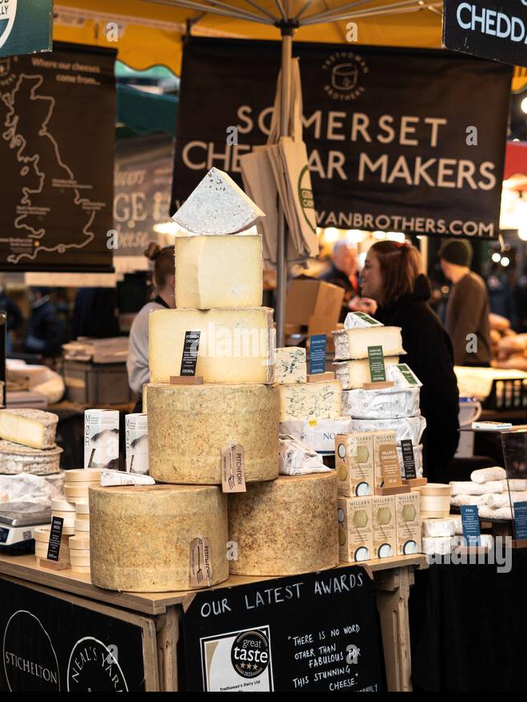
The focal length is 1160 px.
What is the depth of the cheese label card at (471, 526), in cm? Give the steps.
Opposite edges: (468, 505), (473, 547)
Physical size ≈ 16.3 cm
Apparent size = √((473 − 468)² + (547 − 505)²) = 42 px
Depth = focal length × physical size / apparent size = 1160 × 16.3 / 42 = 450.2 cm
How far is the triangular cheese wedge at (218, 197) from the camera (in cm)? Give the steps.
Opposite edges: (202, 179), (255, 227)
Physical size ≈ 24.5 cm
Apparent size = √((255 − 202)² + (227 − 179)²) = 72 px
Depth = focal length × physical size / apparent size = 1160 × 24.5 / 72 = 394.7 cm
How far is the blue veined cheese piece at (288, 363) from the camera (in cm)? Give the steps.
Opposite edges: (290, 346), (290, 384)
Physical size ≈ 14.8 cm
Apparent size = 384 − 346 = 38 px
Depth = focal length × physical size / apparent size = 1160 × 14.8 / 38 = 451.8 cm
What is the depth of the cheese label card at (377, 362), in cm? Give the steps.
Opposite edges: (374, 345), (378, 382)
Physical size ≈ 15.1 cm
Apparent size = √((378 − 374)² + (382 − 345)²) = 37 px
Depth = focal length × physical size / apparent size = 1160 × 15.1 / 37 = 473.4 cm
